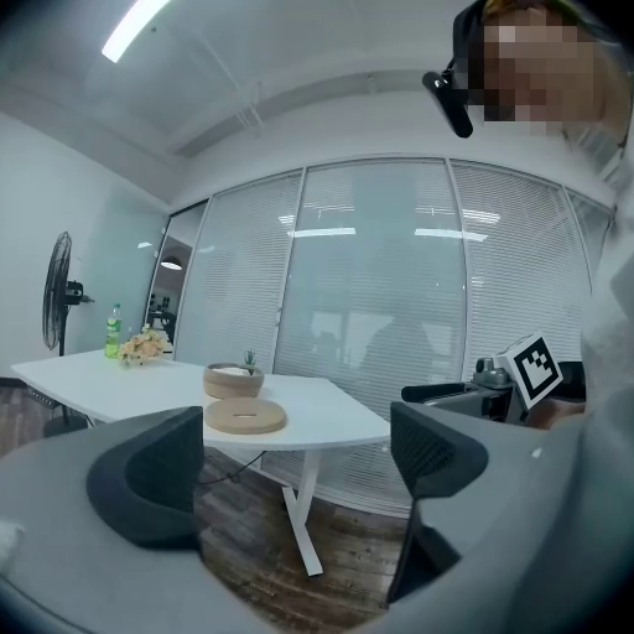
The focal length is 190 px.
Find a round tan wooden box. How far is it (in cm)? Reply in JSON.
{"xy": [233, 380], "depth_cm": 54.7}
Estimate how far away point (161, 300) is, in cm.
189.7
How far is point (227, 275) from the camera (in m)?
1.449
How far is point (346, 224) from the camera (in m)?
1.127
